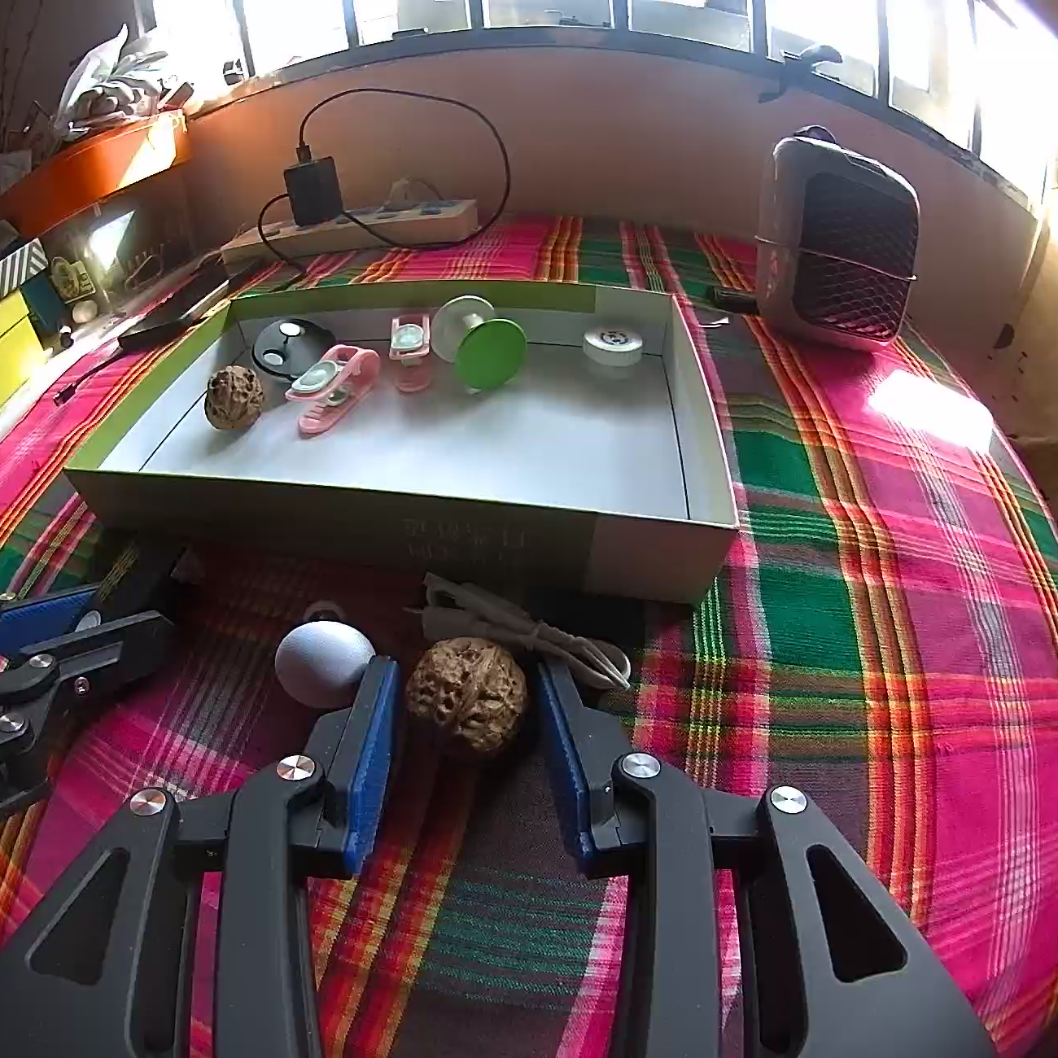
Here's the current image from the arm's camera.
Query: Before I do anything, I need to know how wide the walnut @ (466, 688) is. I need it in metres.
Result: It measures about 0.028 metres.
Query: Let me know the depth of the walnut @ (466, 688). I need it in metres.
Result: About 0.107 metres.
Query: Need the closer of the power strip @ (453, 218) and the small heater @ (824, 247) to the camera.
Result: It's the small heater.
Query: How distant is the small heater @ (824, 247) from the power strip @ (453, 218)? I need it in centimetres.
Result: Approximately 29.2 centimetres.
